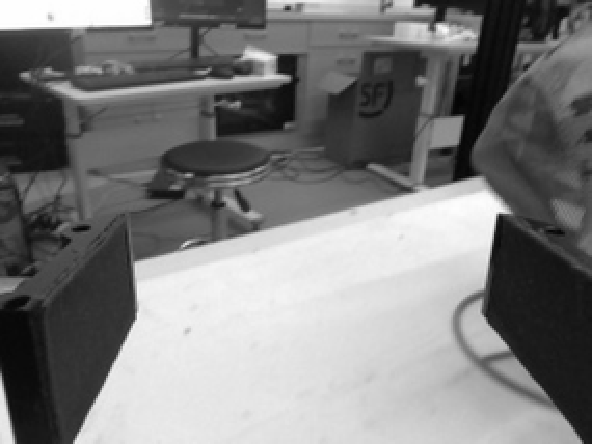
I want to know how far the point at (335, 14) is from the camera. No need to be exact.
2.9 m
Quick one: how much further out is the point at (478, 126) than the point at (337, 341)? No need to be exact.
1.1 m
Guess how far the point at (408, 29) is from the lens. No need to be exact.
2.5 m
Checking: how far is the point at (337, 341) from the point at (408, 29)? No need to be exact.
2.4 m
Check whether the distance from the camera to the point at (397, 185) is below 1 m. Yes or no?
no
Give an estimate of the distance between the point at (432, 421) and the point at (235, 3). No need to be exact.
1.9 m
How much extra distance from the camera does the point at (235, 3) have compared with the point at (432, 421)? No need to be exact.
1.5 m
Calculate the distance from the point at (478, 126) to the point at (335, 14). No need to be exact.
1.8 m
